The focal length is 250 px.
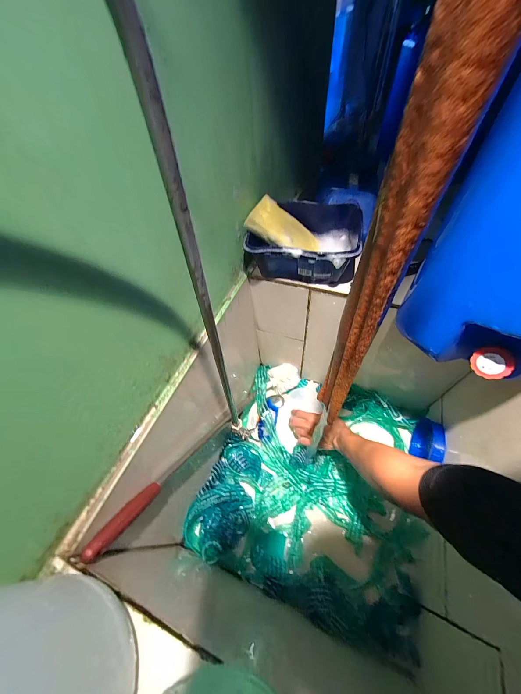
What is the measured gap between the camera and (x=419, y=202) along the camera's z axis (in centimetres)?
13.1

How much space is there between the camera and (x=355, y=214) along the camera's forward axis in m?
0.489

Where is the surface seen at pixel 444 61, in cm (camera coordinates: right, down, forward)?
(7.3, -11.2, 10.0)

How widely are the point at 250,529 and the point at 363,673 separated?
263mm

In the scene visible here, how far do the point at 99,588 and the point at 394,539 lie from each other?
551mm

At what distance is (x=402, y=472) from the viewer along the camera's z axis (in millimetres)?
314

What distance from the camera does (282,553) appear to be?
540 millimetres

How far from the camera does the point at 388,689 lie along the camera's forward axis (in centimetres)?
36.6

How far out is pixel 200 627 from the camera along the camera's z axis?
461 mm

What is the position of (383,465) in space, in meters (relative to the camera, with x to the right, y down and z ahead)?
(0.166, 0.161, 0.342)

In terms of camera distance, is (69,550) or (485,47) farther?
(69,550)

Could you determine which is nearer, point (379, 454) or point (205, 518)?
point (379, 454)

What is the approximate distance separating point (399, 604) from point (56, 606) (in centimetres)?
55.7

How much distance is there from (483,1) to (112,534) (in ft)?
1.519

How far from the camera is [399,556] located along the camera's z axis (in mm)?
512

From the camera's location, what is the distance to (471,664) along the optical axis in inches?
15.01

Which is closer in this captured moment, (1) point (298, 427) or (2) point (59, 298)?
(2) point (59, 298)

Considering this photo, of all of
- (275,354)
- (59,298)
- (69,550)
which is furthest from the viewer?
(275,354)

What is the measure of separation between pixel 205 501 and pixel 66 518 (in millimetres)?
301

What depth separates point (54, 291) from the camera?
0.203 metres

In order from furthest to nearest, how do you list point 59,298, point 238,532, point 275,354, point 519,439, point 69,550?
point 275,354 > point 238,532 > point 519,439 > point 69,550 > point 59,298

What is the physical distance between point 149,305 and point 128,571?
55.9 cm

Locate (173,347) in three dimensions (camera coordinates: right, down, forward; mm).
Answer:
(-128, 1, 373)
